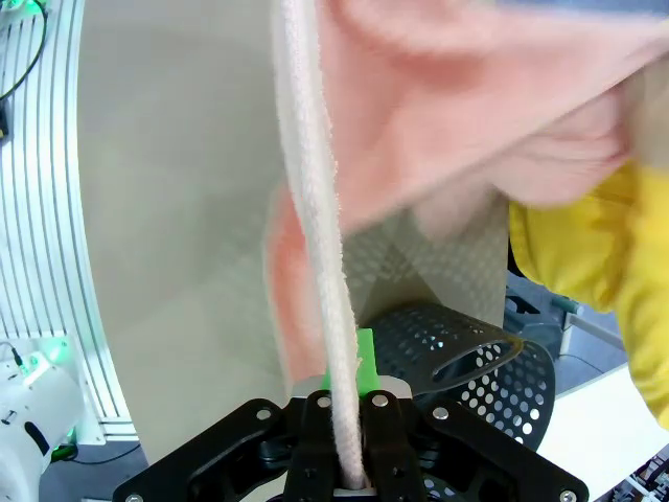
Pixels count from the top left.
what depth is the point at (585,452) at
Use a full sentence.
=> The point at (585,452) is at a depth of 75.6 cm.
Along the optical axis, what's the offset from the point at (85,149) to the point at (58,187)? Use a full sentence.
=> Seen from the camera, the point at (58,187) lies further off than the point at (85,149) by about 11.8 cm.
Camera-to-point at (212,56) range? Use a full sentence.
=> The camera is separated from the point at (212,56) by 40.4 cm.
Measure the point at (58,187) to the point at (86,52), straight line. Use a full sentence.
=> distance from the point at (58,187) to the point at (86,52) is roughly 25.3 cm
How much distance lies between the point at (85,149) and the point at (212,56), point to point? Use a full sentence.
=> The segment joining the point at (85,149) and the point at (212,56) has a length of 19.8 cm.
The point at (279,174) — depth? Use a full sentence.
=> Measured from the camera, the point at (279,174) is 45.4 cm away.
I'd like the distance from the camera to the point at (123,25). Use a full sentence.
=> The distance from the camera to the point at (123,25) comes out to 36.5 cm.
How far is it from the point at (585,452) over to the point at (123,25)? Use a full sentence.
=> The distance from the point at (585,452) to the point at (123,25) is 129.7 cm.
